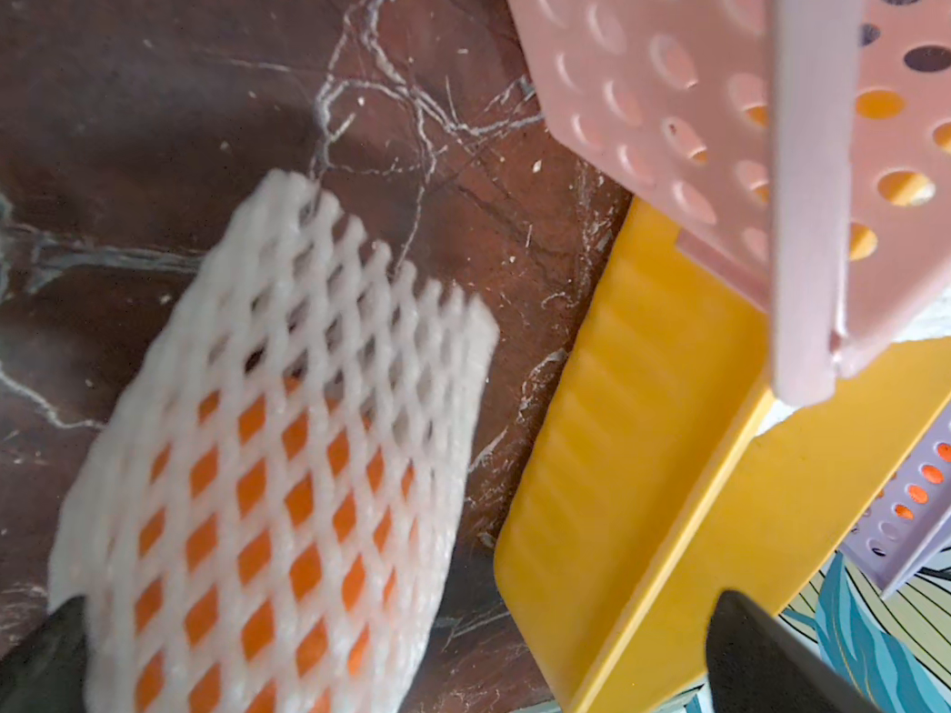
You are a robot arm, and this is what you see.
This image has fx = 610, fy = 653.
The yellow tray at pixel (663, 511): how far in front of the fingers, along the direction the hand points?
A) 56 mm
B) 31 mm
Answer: A) 56 mm
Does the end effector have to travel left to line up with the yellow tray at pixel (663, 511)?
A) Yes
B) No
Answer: B) No
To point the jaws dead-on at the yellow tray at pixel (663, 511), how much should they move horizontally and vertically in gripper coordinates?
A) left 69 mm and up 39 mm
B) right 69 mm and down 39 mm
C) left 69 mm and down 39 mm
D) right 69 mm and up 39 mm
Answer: B) right 69 mm and down 39 mm
